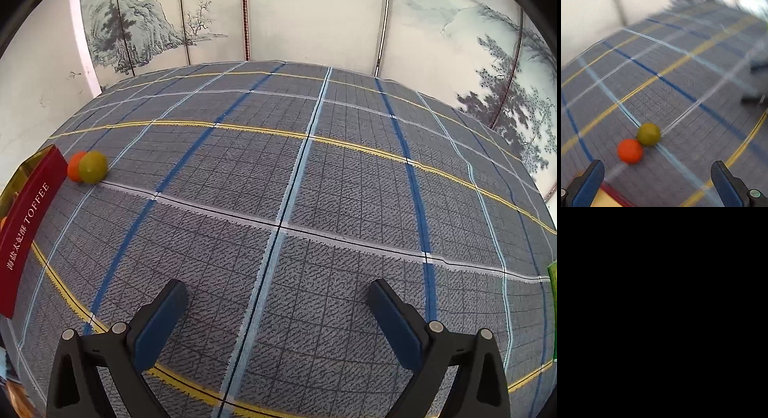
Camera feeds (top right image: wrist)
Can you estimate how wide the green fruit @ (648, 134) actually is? 3.7 centimeters
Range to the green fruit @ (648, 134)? 22.1 centimeters
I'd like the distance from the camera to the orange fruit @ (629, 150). 21.3 centimeters
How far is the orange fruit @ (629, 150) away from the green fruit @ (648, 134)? 3.6 centimeters
